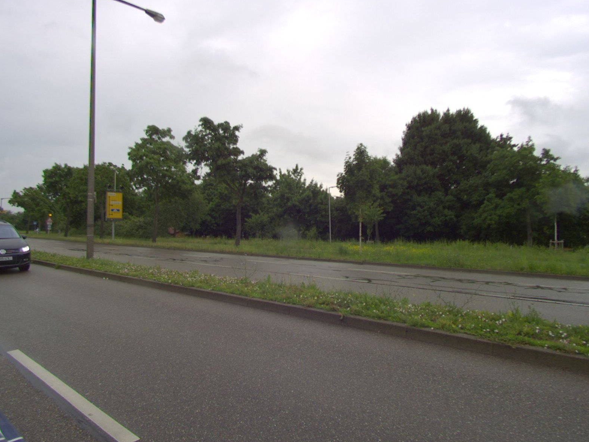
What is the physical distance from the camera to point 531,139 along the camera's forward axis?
110 ft

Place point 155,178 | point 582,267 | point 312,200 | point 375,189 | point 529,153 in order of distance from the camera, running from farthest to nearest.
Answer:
point 312,200 > point 155,178 > point 529,153 > point 375,189 > point 582,267

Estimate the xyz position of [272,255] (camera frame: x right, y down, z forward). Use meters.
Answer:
(-1.40, 2.09, 23.09)

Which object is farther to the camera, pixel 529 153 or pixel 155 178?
pixel 155 178

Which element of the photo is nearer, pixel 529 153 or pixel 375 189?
pixel 375 189

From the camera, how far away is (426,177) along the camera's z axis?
126 feet

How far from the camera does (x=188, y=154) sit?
26.3 metres

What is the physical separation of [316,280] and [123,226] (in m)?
50.3

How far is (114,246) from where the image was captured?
36632 millimetres

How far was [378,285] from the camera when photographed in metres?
10.3

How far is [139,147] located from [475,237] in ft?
115

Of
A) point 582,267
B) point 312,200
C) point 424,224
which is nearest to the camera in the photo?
point 582,267

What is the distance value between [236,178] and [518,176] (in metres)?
24.8

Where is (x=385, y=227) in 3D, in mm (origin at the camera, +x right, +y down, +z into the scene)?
(10831, 795, 45054)

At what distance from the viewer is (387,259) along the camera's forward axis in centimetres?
1901

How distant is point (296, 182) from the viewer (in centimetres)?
5028

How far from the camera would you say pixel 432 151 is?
39.6 meters

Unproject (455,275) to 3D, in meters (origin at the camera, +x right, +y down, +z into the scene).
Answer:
(5.84, 1.94, 13.84)

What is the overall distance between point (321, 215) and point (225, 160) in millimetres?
23811

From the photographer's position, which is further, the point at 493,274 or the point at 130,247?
the point at 130,247

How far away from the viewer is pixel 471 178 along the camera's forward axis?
38.4 metres

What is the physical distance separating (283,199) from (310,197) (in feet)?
11.4

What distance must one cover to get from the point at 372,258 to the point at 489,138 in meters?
27.8
